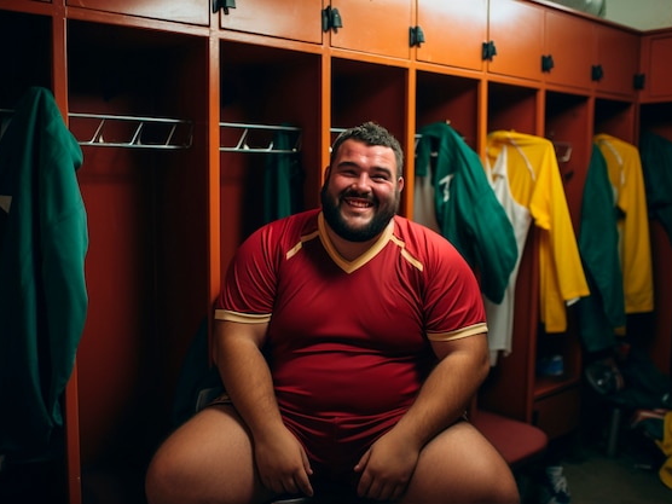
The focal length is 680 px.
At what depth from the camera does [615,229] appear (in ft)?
10.4

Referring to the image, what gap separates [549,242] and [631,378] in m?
0.99

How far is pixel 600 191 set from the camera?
10.3 feet

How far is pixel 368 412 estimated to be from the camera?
1819 mm

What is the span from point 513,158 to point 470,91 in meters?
0.36

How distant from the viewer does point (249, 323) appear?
73.6 inches

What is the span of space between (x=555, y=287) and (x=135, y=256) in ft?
5.78

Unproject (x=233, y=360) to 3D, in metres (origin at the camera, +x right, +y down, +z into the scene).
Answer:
(-0.27, 0.29, 1.81)

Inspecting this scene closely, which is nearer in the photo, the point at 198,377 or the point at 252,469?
the point at 252,469

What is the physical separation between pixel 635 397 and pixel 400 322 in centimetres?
194

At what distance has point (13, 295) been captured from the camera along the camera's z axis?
162 cm

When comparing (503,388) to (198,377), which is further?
(503,388)

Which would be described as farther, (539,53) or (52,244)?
(539,53)

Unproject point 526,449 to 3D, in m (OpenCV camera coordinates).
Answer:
(0.74, 0.76, 2.63)

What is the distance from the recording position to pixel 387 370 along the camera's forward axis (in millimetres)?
1858

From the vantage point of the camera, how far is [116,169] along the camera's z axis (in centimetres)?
230

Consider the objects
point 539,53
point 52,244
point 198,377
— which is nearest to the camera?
point 52,244

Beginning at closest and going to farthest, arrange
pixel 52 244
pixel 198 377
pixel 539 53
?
1. pixel 52 244
2. pixel 198 377
3. pixel 539 53

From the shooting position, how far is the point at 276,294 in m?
1.91

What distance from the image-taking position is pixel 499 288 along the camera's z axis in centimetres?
259

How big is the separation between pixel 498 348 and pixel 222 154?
134 cm

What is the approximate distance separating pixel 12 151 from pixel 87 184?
0.57 m

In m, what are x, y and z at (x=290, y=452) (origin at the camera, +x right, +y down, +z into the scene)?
(-0.11, 0.50, 1.68)
